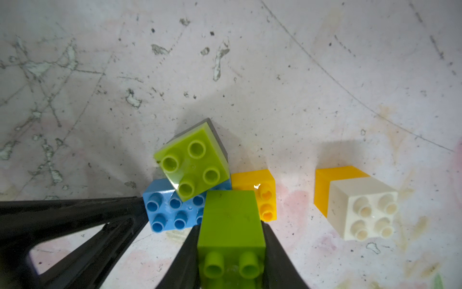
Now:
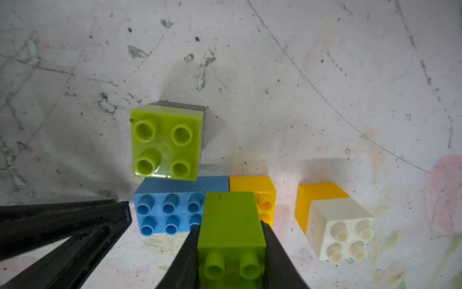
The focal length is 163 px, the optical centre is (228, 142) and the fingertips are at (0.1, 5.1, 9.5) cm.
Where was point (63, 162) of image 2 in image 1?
[94, 156]
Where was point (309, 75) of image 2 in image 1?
[318, 59]
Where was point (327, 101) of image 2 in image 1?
[338, 83]
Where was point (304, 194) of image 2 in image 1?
[323, 176]
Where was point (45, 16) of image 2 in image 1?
[83, 25]
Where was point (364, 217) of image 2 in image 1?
[387, 191]
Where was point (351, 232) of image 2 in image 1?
[375, 207]
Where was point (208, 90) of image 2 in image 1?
[224, 80]
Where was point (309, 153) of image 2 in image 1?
[324, 136]
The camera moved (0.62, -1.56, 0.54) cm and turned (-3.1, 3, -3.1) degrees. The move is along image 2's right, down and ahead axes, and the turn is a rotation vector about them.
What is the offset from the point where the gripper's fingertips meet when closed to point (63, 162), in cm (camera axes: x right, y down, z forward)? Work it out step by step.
In image 1: (94, 156)
Lens distortion: small
Corrected for the turn = (94, 156) rotated by (3.1, -3, 3.1) degrees = (79, 140)
Parallax in y = 140 - 162 = -22 px
Pixels from centre = 140 - 142 = -2 px
Depth = (focal length × move down - pixels from centre × move ahead) / parallax = (163 × (-1.56) - (-2) × 0.54) / (-22) = (-254.28 - (-1.08)) / (-22) = -253.2 / (-22) = 11.5 cm
Right of the camera ≈ -11.8 cm
Down from the camera ≈ 1.3 cm
From the fingertips = (right, down, depth) - fingertips = (-11.8, 1.3, 11.5) - (0.1, 5.1, 9.5) = (-11.9, -3.8, 2.0) cm
Between the fingers? no
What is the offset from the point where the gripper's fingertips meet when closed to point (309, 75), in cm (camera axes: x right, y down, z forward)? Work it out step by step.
In image 1: (318, 59)
Lens distortion: small
Corrected for the turn = (318, 59) rotated by (3.1, -3, 3.1) degrees = (314, 55)
Parallax in y = 55 - 75 = -20 px
Pixels from centre = 55 - 142 = -87 px
Depth = (focal length × move down - pixels from centre × move ahead) / parallax = (163 × (-1.56) - (-87) × 0.54) / (-20) = (-254.28 - (-46.98)) / (-20) = -207.3 / (-20) = 10.4 cm
Right of the camera ≈ 5.1 cm
Down from the camera ≈ -4.0 cm
From the fingertips = (right, down, depth) - fingertips = (5.1, -4.0, 10.4) - (0.1, 5.1, 9.5) = (5.0, -9.1, 0.9) cm
Between the fingers? no
